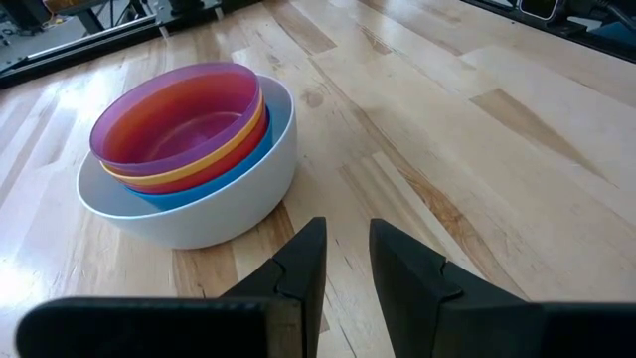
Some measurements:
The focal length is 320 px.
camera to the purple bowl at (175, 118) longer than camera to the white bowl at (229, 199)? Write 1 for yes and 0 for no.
1

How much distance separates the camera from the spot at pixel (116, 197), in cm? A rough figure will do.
about 23 cm

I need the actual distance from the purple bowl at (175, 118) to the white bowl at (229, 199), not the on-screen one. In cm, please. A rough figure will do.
about 12 cm

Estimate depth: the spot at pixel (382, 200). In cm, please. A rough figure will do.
about 23 cm

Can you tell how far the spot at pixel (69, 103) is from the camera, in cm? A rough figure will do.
about 48 cm

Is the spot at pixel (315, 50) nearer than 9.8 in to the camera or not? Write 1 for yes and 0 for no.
0

